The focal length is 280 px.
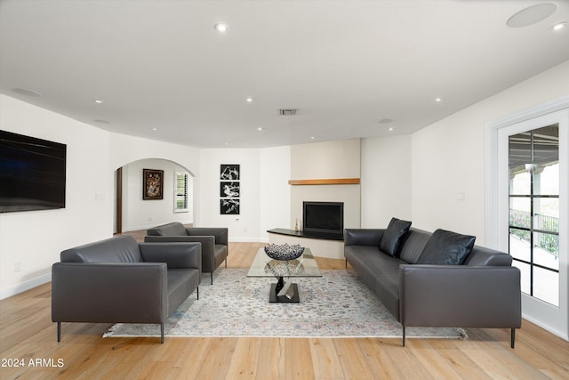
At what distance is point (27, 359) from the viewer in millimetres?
2059

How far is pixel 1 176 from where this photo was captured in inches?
124

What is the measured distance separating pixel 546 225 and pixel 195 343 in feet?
11.1

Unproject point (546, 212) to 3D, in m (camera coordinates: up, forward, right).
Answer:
(-0.21, 2.64, 2.50)

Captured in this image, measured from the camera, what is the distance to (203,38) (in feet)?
6.42

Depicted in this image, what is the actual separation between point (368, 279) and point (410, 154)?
3151 mm

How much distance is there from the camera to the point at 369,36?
194cm

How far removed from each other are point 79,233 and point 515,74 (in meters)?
5.94

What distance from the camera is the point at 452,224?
397 centimetres

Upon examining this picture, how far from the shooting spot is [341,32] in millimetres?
1890

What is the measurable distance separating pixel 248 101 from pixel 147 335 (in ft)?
8.57

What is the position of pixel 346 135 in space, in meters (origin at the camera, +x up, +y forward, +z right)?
(1.05, 5.35, 1.20)

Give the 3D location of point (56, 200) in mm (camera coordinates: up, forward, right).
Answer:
(-150, 3873, -3201)

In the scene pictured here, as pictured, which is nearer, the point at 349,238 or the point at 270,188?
the point at 349,238

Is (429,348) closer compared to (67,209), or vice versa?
(429,348)

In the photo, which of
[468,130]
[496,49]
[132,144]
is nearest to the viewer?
[496,49]

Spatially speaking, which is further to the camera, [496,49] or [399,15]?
[496,49]

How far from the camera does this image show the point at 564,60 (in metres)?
2.35

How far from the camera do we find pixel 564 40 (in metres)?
2.01

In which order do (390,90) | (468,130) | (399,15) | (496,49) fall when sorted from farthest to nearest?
(468,130) > (390,90) > (496,49) > (399,15)

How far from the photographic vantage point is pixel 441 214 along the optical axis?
167 inches

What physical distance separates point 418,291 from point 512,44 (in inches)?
78.8

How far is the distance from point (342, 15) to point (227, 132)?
3612 millimetres
